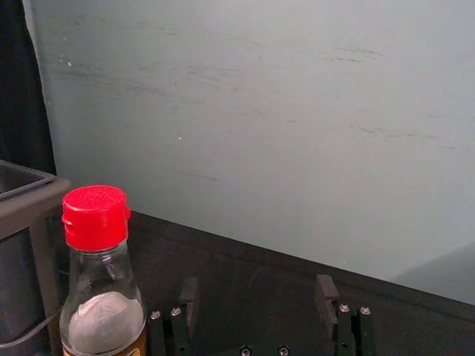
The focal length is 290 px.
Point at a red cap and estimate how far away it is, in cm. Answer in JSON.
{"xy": [96, 213], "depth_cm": 13.2}
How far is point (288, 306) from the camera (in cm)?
31.9
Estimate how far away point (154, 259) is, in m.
0.37
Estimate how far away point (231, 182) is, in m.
0.73
